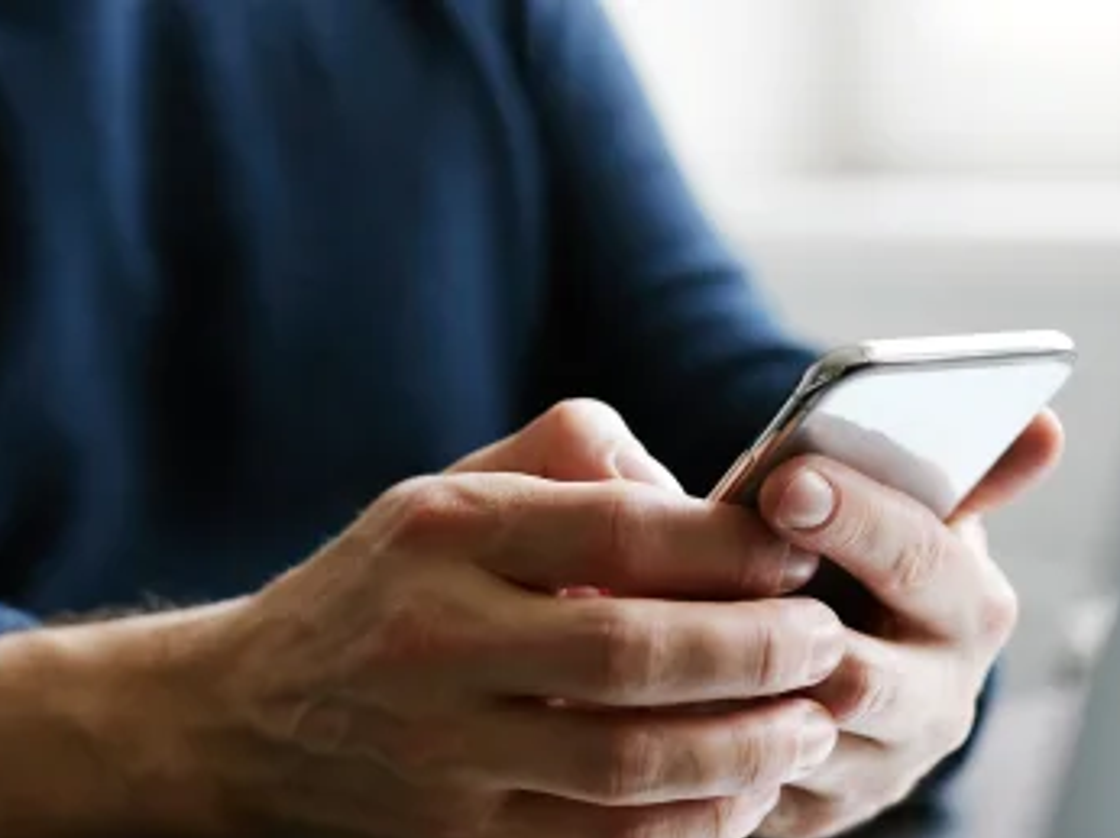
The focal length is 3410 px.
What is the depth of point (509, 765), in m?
0.760
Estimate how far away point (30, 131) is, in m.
1.077
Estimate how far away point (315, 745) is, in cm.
78.7
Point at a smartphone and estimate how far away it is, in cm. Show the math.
Location: (911, 412)
Endpoints: (713, 490), (1076, 360)
Size in pixels = sqrt((1076 - 713)**2 + (490 - 360)**2) = 386 px
Physical size ~ 8.5 cm
Depth = focal length * physical size / size in pixels = 3410 * 8.5 / 386 = 75.1 cm
